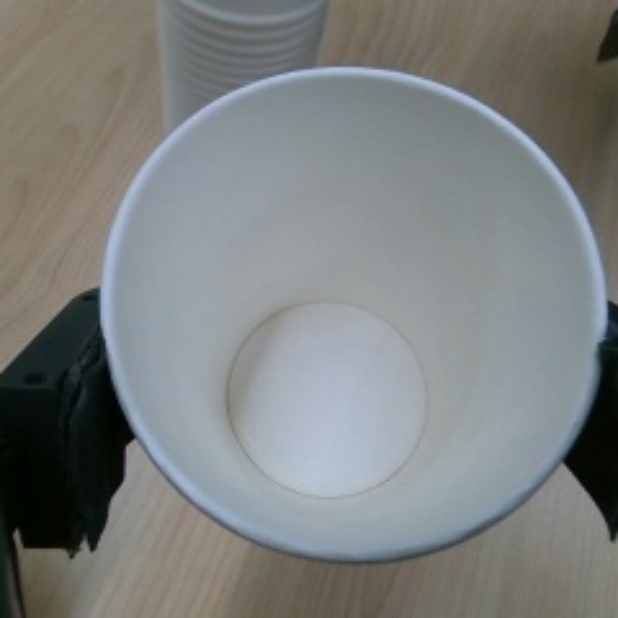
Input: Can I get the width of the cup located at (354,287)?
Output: 71 millimeters, roughly.
